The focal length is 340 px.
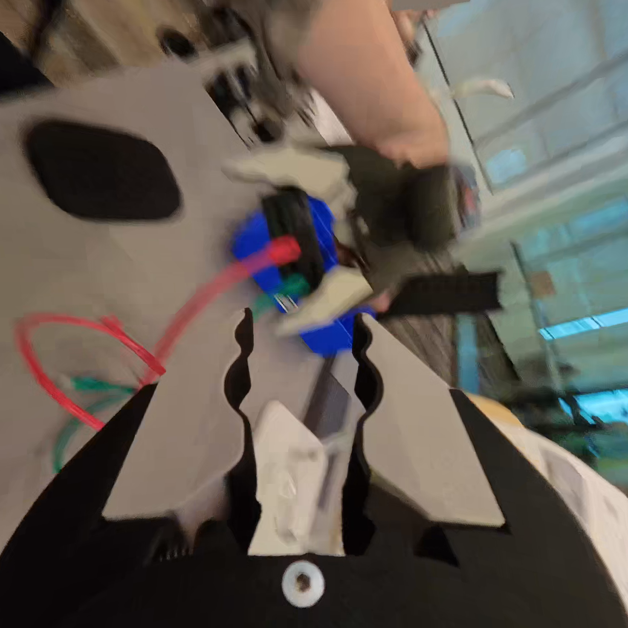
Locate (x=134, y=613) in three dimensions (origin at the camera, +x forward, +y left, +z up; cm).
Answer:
(4.1, 2.4, -4.1)

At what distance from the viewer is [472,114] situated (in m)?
4.66

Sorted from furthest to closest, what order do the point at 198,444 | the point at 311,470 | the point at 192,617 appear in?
the point at 311,470
the point at 198,444
the point at 192,617

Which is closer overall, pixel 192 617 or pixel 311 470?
pixel 192 617

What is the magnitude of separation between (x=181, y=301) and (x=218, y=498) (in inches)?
17.94

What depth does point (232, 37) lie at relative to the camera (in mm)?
2256

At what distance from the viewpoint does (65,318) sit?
0.36 meters

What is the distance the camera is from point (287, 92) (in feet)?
1.23

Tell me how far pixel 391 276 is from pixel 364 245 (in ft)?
0.10

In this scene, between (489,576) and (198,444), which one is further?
(198,444)

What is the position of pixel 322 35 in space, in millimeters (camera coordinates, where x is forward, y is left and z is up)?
(315, -6, 229)

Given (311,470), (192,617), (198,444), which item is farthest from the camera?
(311,470)

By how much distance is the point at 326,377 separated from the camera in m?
0.70

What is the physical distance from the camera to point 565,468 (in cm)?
46.1

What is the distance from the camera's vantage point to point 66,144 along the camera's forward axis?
16.22 inches

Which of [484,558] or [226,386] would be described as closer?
[484,558]

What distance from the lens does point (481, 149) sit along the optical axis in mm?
4866

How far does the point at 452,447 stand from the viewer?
7.5cm

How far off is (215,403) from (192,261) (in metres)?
0.48

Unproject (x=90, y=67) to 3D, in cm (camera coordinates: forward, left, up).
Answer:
(140.5, 87.3, 93.8)

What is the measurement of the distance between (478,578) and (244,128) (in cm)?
96.2
